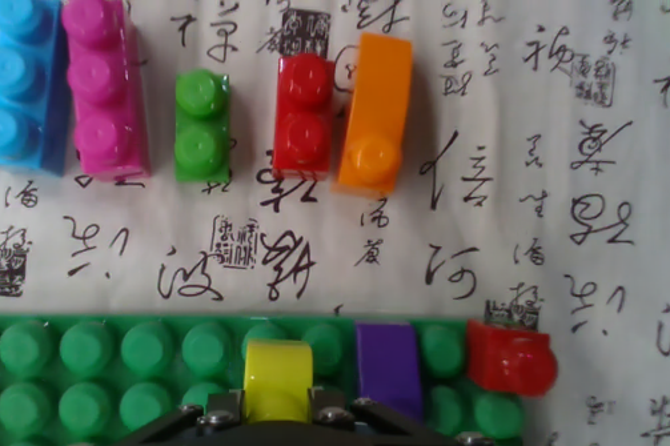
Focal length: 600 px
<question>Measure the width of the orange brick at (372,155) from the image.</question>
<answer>Approximately 3.0 centimetres.</answer>
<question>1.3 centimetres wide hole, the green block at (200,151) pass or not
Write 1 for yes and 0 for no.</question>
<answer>0</answer>
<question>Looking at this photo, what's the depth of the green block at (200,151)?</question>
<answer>Approximately 32.7 centimetres.</answer>
